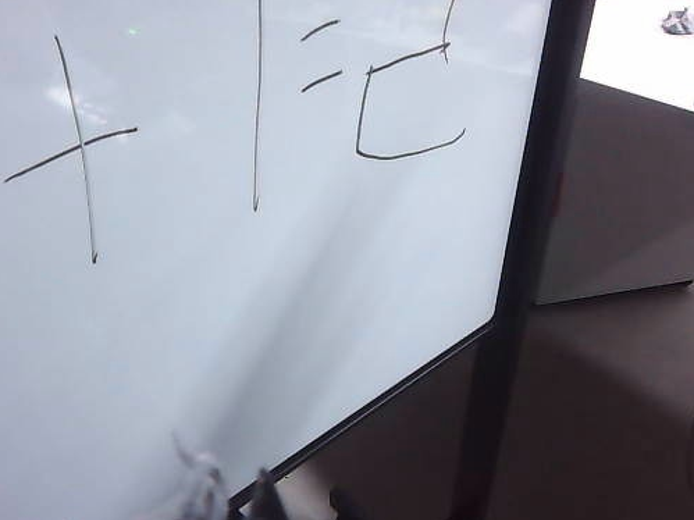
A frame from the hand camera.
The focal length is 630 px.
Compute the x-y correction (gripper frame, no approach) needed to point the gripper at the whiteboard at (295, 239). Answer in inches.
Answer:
Go 0.2 in to the right and 4.4 in down.
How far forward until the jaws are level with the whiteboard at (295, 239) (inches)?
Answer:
Close to 11.0 in.
